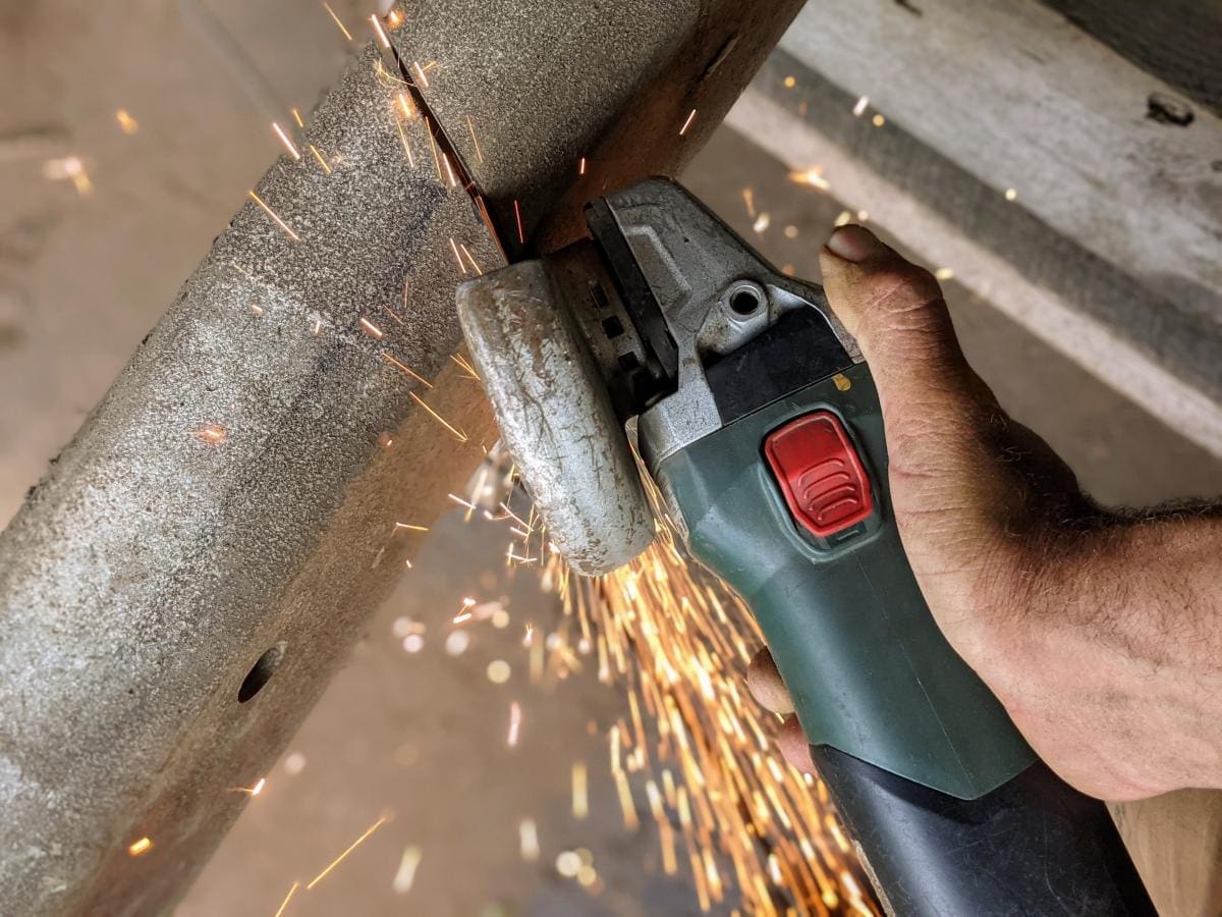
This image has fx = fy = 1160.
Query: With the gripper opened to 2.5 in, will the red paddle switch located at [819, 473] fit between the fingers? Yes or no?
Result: Yes.
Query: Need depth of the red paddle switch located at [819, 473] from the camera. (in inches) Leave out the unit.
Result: 15.2
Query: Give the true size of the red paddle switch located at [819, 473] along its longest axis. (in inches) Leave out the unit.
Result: 1.6
